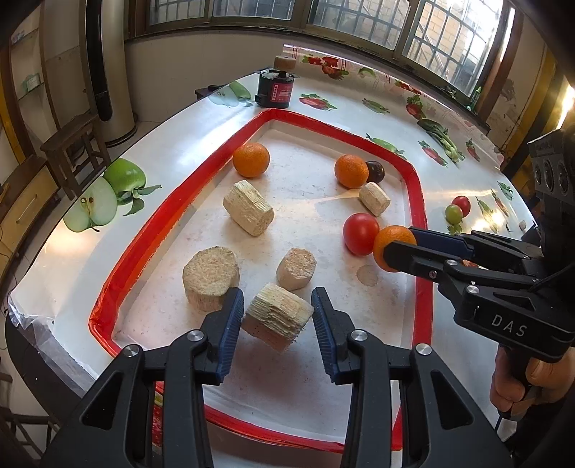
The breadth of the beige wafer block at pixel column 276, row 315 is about 2.8 centimetres.
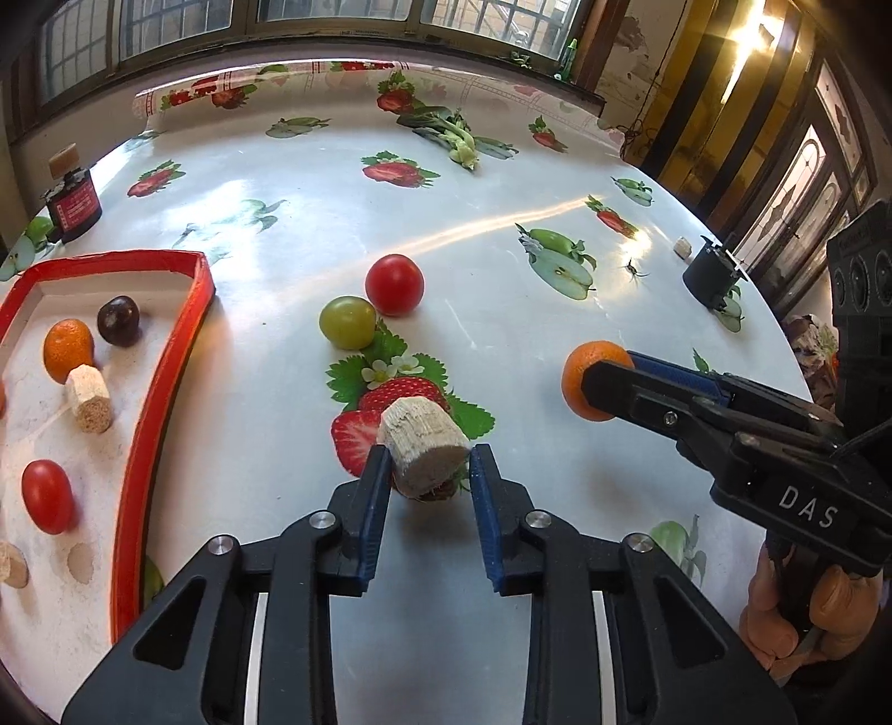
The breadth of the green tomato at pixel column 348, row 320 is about 2.7 centimetres.
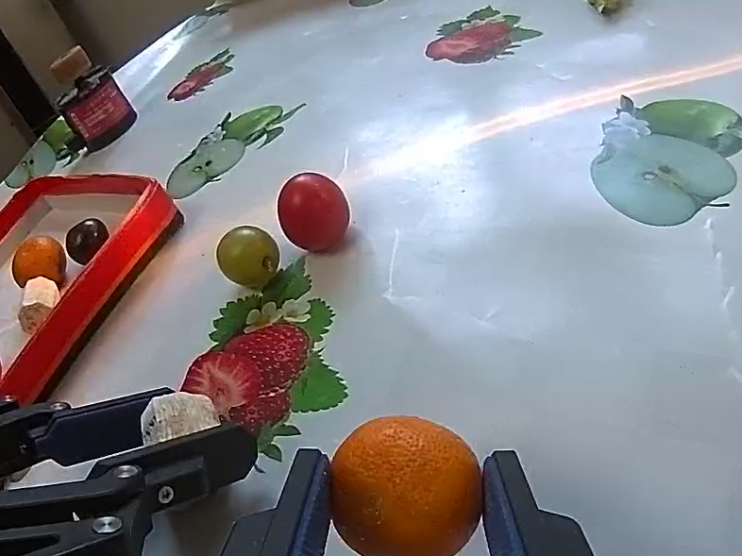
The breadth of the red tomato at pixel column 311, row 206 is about 3.0 centimetres.
